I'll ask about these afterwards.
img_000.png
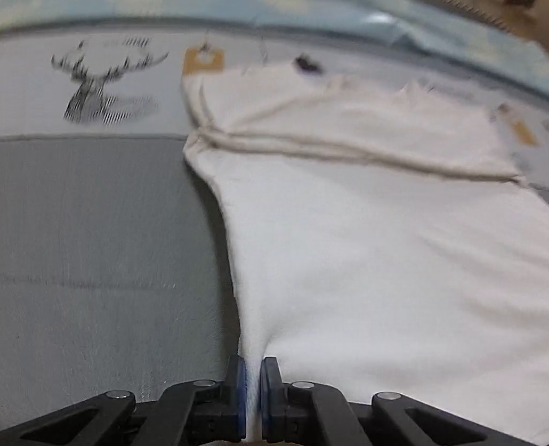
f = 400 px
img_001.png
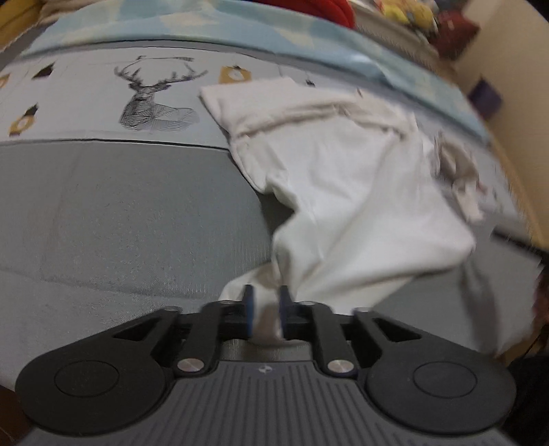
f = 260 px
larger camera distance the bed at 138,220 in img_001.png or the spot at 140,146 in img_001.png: spot at 140,146 in img_001.png
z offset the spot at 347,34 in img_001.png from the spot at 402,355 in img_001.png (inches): 22.5
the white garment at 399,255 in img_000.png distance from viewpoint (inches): 13.9
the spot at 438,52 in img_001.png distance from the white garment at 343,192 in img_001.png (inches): 62.2
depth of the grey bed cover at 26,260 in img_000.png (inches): 12.1
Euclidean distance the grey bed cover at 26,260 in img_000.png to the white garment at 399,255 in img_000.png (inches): 13.4
